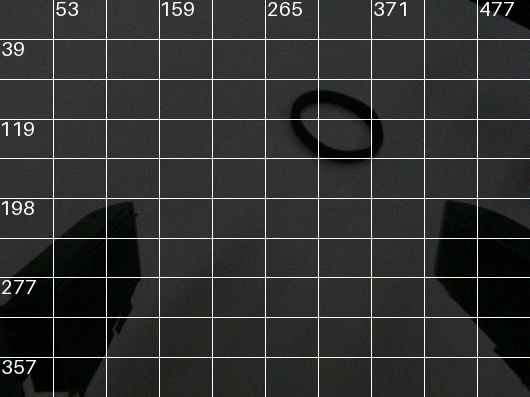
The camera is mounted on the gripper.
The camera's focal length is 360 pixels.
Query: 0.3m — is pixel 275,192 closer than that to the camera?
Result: Yes
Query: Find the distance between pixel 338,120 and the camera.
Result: About 0.195m
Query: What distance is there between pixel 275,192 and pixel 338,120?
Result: About 0.060m
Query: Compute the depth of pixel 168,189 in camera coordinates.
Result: About 0.160m
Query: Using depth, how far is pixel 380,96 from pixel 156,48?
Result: About 0.132m
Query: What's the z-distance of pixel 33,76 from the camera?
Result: About 0.181m
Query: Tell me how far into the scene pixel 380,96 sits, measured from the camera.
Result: About 0.209m
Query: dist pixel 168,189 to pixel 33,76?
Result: About 0.100m
